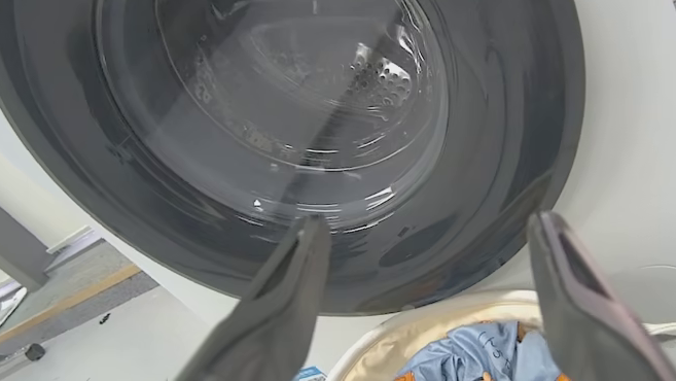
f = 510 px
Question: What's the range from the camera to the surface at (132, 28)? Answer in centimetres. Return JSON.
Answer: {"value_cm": 46.3}

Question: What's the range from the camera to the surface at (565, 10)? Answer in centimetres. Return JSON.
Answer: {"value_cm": 29.7}

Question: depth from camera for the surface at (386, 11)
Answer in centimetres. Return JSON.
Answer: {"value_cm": 39.9}

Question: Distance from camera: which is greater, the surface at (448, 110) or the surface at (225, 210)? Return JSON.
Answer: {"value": "surface at (225, 210)"}

